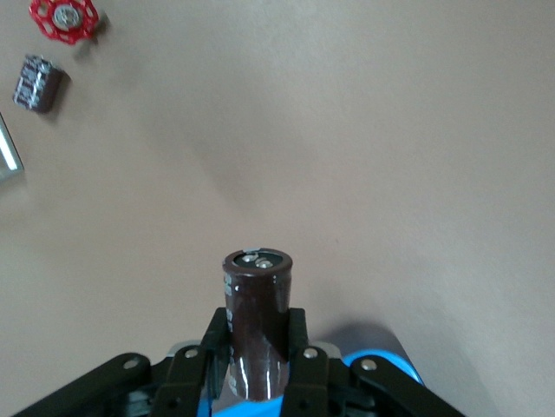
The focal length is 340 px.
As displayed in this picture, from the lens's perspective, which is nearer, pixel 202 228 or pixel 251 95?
pixel 251 95

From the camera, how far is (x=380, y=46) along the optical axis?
10.72 inches

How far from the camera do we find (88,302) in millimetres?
363

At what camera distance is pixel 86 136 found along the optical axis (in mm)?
334

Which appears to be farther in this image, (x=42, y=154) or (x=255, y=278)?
(x=42, y=154)

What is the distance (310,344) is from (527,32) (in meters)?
0.283

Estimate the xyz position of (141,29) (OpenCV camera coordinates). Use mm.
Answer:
(-128, -169, 308)

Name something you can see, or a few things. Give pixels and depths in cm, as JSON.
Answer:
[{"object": "dark brown cylindrical capacitor", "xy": [257, 326], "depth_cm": 13.7}]

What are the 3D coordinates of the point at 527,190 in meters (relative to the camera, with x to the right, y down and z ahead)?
(0.199, -0.017, 0.268)

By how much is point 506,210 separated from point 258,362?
9.58 inches

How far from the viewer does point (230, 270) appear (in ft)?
0.446

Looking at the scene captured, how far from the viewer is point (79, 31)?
0.987 feet

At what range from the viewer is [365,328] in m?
0.310

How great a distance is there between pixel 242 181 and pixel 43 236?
9.21 inches

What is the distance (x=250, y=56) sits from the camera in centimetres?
29.3

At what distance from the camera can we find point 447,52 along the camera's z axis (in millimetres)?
264

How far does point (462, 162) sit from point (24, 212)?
1.436 feet
